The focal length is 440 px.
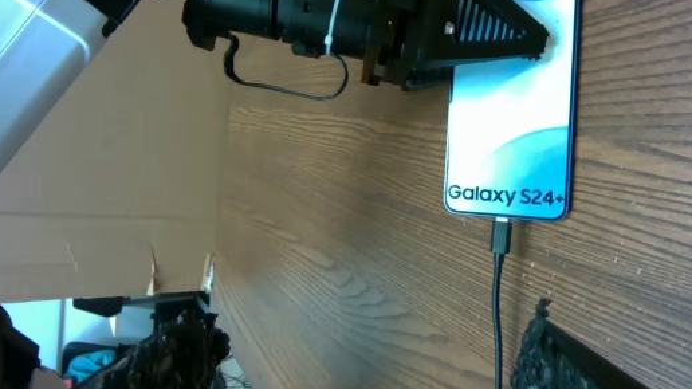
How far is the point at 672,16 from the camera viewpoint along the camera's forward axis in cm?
21.2

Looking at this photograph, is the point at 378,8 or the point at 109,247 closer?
the point at 378,8

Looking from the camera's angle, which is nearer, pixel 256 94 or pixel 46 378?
pixel 46 378

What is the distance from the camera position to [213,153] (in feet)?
2.827

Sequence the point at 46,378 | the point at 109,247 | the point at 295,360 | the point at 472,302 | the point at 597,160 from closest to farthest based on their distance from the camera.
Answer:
the point at 597,160
the point at 46,378
the point at 472,302
the point at 295,360
the point at 109,247

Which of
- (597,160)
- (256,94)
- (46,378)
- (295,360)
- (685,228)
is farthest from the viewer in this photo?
(256,94)

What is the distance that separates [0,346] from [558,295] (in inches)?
12.71

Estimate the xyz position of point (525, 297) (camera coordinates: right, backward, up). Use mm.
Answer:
(118, -283, -68)

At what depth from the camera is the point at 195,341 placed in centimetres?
8.7

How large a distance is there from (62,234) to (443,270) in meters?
0.676

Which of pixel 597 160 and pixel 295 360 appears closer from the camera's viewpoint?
pixel 597 160

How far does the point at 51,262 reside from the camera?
2.438 ft

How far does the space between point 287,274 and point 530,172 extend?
402mm

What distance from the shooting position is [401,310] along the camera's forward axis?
39.1 cm

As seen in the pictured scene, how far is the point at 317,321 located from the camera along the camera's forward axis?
0.522 m

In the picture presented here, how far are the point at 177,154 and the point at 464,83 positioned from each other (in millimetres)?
659

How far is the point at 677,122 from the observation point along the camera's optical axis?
209mm

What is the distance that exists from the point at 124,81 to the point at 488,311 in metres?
0.717

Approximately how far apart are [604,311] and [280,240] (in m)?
0.450

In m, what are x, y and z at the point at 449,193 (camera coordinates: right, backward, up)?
(0.074, -0.305, 0.001)

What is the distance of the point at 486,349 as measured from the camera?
12.15 inches

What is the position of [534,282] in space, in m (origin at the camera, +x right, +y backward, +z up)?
(0.122, -0.277, -0.057)

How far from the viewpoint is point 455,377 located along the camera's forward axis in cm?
33.3
